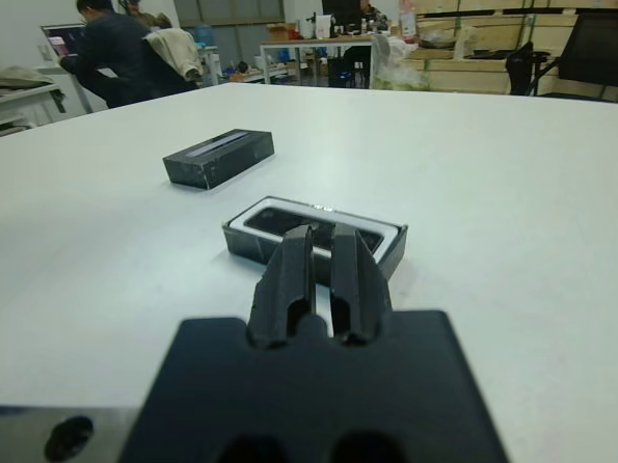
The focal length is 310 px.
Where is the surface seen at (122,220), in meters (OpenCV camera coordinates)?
(-0.154, -0.009, 0.260)

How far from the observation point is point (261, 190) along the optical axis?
29.2 cm

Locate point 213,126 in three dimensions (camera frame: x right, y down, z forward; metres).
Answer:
(-0.152, -0.168, 0.506)

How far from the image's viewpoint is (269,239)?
18.1cm

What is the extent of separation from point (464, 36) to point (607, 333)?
2.99m

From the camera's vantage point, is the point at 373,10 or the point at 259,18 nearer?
the point at 373,10

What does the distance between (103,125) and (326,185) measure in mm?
497

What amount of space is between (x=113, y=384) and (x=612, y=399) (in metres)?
0.20

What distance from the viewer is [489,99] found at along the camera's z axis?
1.748 ft

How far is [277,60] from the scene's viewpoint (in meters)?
4.50

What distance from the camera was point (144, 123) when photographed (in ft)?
1.84

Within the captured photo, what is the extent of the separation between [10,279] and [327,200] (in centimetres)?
22.7

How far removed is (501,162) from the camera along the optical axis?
0.991ft

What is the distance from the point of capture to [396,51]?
2367 millimetres

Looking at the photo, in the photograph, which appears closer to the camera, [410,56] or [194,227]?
[194,227]

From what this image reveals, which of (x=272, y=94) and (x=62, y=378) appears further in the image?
(x=272, y=94)

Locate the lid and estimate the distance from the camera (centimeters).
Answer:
(219,156), 30.6 centimeters

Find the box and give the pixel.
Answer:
(317, 237)

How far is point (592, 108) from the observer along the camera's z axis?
43.6 centimetres
